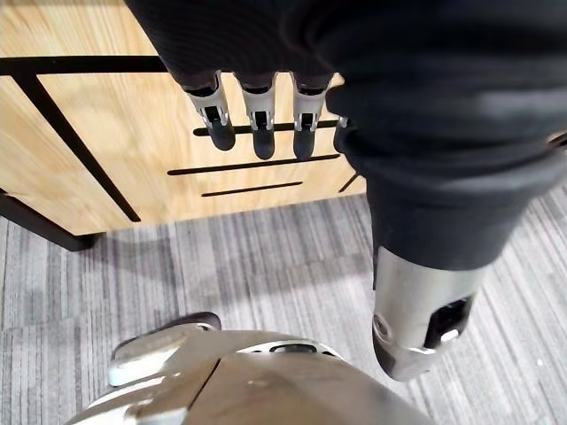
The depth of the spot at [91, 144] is thirty-one centimetres.
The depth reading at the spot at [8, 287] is fifty-four centimetres.
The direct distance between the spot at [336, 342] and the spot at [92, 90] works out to sixty-four centimetres.
